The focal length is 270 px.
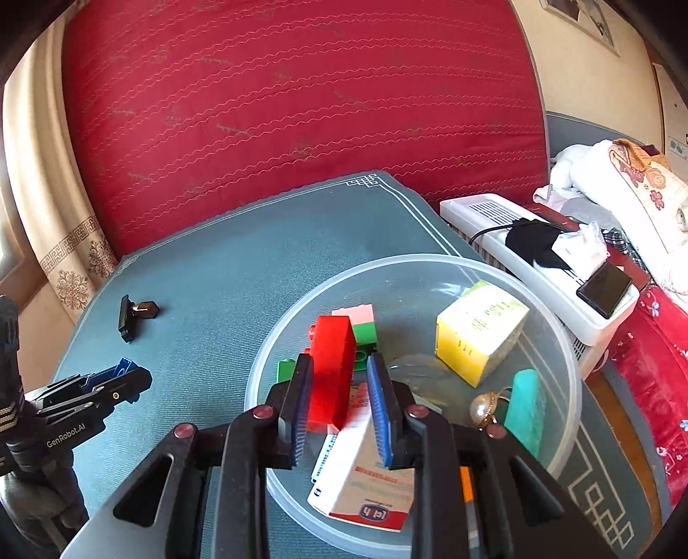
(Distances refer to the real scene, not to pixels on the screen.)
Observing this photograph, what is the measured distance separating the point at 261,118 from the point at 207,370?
621mm

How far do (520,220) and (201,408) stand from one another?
66.2 centimetres

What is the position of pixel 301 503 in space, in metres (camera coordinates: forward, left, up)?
(0.107, 0.020, -0.111)

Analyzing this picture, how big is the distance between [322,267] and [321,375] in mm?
203

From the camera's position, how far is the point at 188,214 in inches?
25.13

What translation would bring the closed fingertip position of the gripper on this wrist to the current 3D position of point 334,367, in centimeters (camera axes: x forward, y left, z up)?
(0.3, 0.3, -0.1)

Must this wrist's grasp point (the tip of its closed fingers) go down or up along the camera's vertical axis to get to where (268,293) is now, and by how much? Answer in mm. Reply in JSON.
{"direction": "up", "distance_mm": 38}

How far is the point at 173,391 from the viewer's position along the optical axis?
217mm

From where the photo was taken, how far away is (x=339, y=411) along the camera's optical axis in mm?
121

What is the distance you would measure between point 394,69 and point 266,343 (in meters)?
0.758

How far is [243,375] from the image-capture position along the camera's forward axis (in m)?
0.219

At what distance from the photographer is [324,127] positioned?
23.19 inches

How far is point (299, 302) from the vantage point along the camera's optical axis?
22.2 cm

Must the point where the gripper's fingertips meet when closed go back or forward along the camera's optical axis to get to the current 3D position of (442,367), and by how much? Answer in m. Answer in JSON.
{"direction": "forward", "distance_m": 0.049}

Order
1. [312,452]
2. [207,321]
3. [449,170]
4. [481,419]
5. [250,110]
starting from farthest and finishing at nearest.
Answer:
[449,170] > [250,110] > [207,321] > [312,452] > [481,419]

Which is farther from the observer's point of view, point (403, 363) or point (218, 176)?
point (218, 176)

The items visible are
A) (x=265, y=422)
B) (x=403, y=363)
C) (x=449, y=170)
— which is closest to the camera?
(x=265, y=422)

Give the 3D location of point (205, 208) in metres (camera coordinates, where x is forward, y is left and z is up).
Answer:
(0.641, 0.370, 0.239)

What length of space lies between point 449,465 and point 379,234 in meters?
0.321

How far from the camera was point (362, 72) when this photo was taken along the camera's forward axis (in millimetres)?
517

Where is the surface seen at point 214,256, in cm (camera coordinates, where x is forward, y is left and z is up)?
(41.6, 21.3, 6.5)

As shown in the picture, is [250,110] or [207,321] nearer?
[207,321]

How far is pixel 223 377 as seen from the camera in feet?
0.726

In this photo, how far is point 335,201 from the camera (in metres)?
0.475

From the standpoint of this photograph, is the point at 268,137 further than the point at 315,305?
Yes

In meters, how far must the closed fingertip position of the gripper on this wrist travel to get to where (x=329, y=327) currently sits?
0.027

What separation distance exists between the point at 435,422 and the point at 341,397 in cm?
6.1
